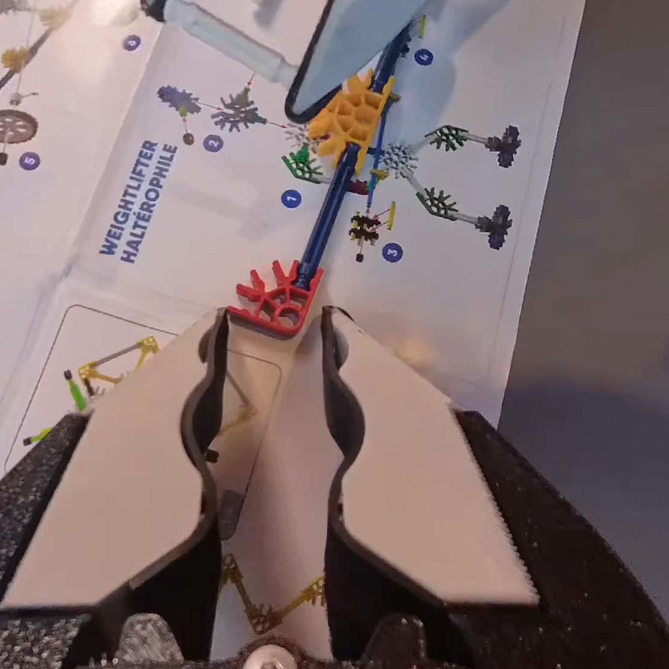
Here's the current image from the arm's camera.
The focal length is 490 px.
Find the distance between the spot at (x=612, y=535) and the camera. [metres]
0.152 m
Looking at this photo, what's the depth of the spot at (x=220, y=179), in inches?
6.5 in
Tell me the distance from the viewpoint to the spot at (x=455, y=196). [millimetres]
176 mm
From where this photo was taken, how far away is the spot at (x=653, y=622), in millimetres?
64 mm
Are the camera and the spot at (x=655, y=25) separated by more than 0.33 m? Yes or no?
No
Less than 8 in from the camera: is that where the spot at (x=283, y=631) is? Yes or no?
Yes
